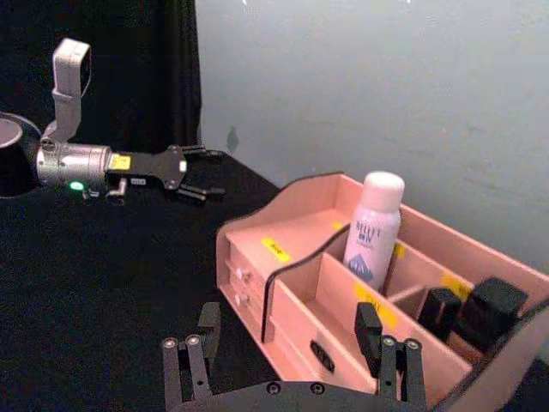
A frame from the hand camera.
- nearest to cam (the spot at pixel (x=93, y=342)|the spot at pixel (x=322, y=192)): The spot at pixel (x=93, y=342).
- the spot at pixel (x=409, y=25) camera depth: 0.435 m.
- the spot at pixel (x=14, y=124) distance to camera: 0.400 m.
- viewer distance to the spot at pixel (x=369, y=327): 0.146 m.
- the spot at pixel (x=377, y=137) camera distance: 0.516 m.
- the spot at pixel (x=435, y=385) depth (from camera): 0.248 m.
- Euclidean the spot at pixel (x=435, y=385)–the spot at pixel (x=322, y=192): 0.270 m.
